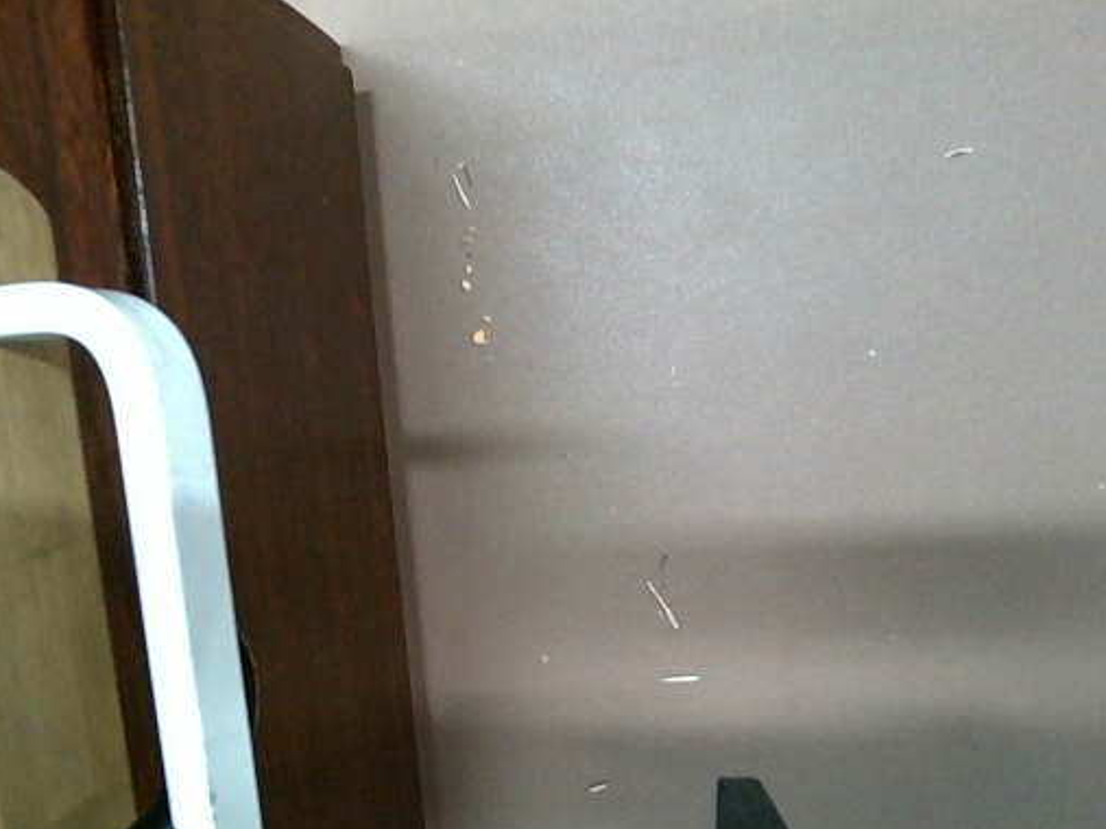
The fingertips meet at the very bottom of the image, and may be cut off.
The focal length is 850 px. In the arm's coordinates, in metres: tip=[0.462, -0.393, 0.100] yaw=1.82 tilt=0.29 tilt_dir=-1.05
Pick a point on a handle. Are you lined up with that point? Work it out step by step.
Handle: pixel (138, 350)
Spot straight below the gripper: (583, 623)
Error right in the image ≈ -0.031 m
Error up in the image ≈ 0.088 m
Image right, in the arm's axes = (cos(yaw), sin(yaw)) = (cos(1.82), sin(1.82)) = (-0.247, 0.969)
Image up, in the arm's axes = (-sin(yaw), cos(yaw)) = (-0.969, -0.247)
Move = error right × image right + error up × image up = -0.031 × (-0.247, 0.969) + 0.088 × (-0.969, -0.247) = (-0.078, -0.052) m
Target = tip + move = (0.462, -0.393) + (-0.078, -0.052) = (0.384, -0.445) m
Distance to move = √((-0.078)² + (-0.052)²) = 0.094 m
Lined up (within 0.02 m)? 0.094 ≥ 0.02, so no
